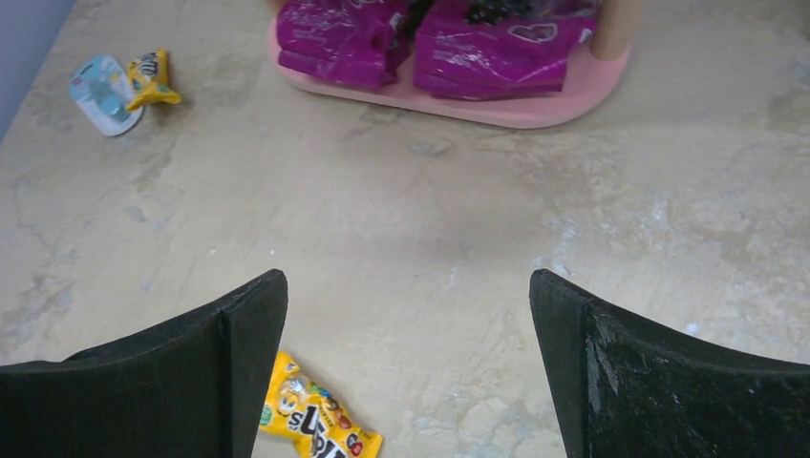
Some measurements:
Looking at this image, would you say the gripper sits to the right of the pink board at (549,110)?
No.
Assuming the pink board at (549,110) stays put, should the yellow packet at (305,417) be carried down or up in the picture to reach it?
Up.
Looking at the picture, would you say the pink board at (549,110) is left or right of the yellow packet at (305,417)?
Right.
